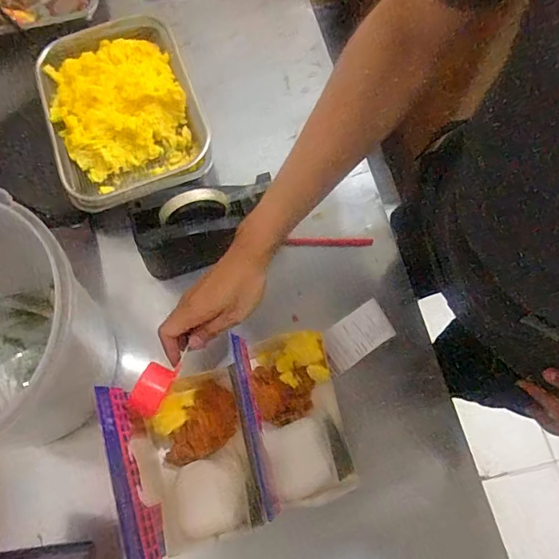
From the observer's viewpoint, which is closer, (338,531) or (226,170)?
(338,531)

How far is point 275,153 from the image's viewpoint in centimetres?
73.2

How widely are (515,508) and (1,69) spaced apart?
5.068 feet

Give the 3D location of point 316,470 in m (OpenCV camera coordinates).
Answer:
(0.042, 0.219, 0.547)

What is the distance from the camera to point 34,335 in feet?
1.917

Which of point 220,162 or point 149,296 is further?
point 149,296

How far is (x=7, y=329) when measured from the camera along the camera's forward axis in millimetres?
576

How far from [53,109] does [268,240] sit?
1.319 ft

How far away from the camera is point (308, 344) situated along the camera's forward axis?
0.585m

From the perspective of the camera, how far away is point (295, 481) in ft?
1.773

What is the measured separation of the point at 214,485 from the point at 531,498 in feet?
3.722

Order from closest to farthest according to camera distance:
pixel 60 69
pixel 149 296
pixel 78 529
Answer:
pixel 78 529 → pixel 60 69 → pixel 149 296

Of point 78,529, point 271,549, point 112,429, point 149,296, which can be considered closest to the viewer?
point 112,429

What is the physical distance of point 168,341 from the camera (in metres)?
0.497

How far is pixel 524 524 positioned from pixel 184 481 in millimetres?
1154

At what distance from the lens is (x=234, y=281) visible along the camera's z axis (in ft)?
1.624

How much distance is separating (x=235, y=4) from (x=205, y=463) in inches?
28.96

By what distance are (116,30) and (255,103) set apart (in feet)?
0.758

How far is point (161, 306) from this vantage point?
38.29 inches

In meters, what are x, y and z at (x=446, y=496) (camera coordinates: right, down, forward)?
(0.203, 0.264, 0.583)

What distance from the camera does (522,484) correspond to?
1.316 m

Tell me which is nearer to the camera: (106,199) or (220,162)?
(106,199)

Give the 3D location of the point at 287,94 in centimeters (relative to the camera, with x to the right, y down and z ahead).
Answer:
(1.3, -29.5, 76.1)
